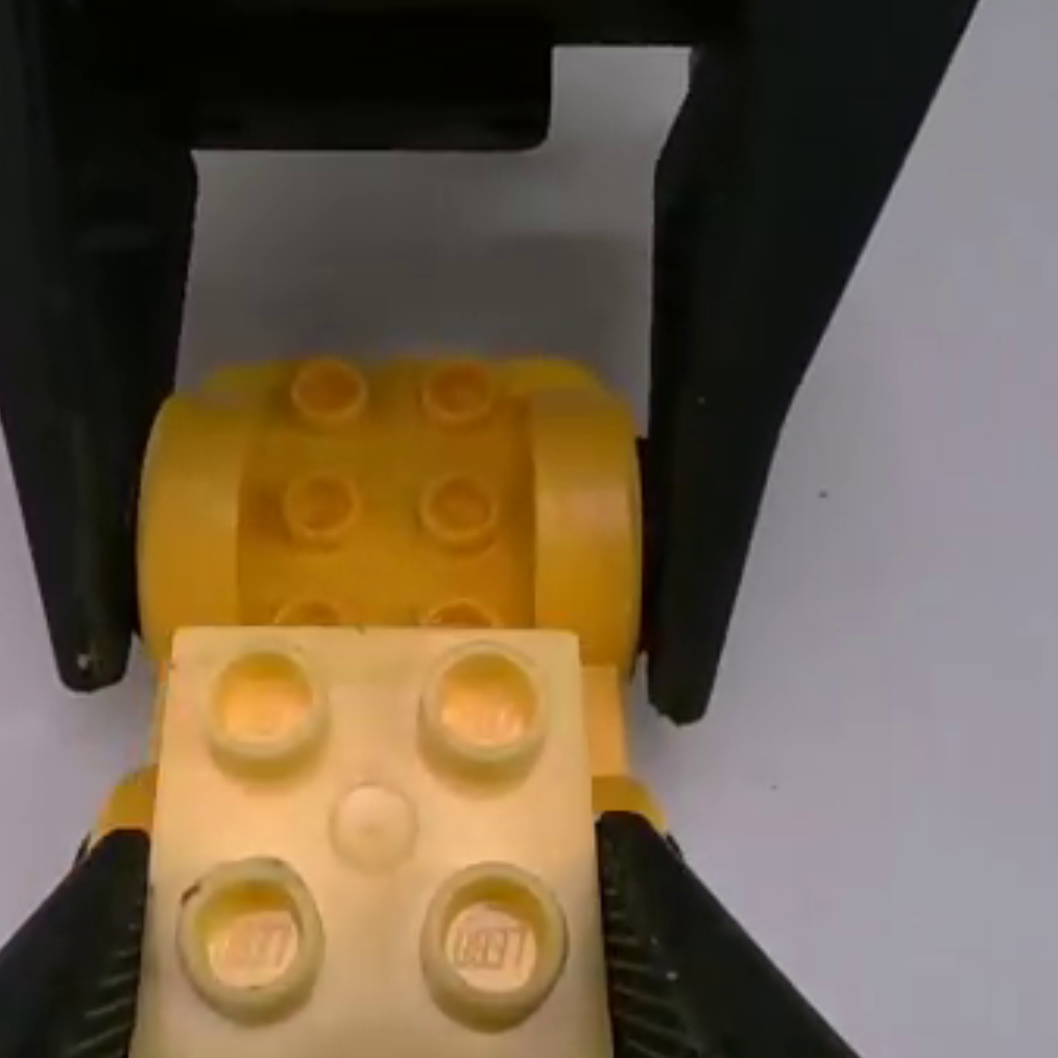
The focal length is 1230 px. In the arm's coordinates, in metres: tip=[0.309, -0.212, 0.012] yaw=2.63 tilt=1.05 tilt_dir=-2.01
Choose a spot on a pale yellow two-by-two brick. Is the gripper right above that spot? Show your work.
Pale yellow two-by-two brick: at (374, 937)
Spot straight below the gripper: (374, 890)
Offset right in the image ≈ 0.002 m
Offset up in the image ≈ -0.006 m
Image right, in the arm's axes = (cos(yaw), sin(yaw)) = (cos(2.63), sin(2.63)) = (-0.872, 0.490)
Image up, in the arm's axes = (-sin(yaw), cos(yaw)) = (-0.490, -0.872)
Move = offset right · image right + offset up · image up = 0.002 · (-0.872, 0.490) + (-0.006) · (-0.490, -0.872) = (0.001, 0.006) m
New position = tip + move = (0.309, -0.212) + (0.001, 0.006) = (0.310, -0.206) m
Distance to move = √(0.001² + 0.006²) = 0.006 m
Lined up (within 0.02 m)? 0.006 < 0.02, so yes
